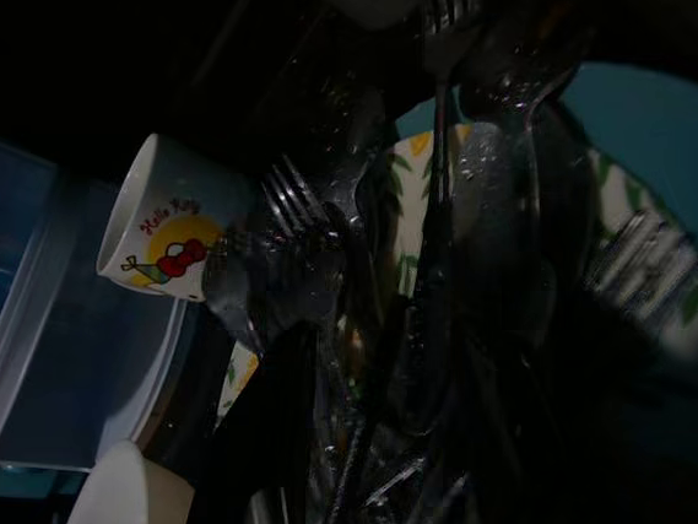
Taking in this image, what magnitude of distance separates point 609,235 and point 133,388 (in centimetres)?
34.1

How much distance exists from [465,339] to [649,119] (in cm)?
6.2

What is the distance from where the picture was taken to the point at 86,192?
13.63 inches

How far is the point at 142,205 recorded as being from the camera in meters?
0.246

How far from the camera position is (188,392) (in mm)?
334

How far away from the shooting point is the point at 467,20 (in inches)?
6.51

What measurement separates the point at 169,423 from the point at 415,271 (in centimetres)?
26.7

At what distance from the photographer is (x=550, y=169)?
0.111 metres

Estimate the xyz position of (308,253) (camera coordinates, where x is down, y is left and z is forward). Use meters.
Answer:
(-0.003, 0.013, 0.166)

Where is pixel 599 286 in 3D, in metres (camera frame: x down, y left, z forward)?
(0.005, -0.049, 0.097)

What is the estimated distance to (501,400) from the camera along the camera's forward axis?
0.261ft

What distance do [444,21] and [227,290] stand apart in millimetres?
125

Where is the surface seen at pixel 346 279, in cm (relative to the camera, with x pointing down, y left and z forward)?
(0.5, 0.1, 15.1)

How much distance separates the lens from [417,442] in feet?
0.364

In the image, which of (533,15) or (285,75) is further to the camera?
(285,75)

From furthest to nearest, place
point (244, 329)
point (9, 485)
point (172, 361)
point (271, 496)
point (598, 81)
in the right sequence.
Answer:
point (9, 485)
point (172, 361)
point (244, 329)
point (598, 81)
point (271, 496)

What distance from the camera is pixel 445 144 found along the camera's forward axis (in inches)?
5.60

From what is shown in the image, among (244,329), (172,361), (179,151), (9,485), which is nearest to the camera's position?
(244,329)

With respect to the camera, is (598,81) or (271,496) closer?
(271,496)

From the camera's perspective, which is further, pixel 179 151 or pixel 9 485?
pixel 9 485

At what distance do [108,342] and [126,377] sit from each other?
31 millimetres

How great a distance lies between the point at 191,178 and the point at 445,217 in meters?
0.168

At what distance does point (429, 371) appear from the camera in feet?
0.379
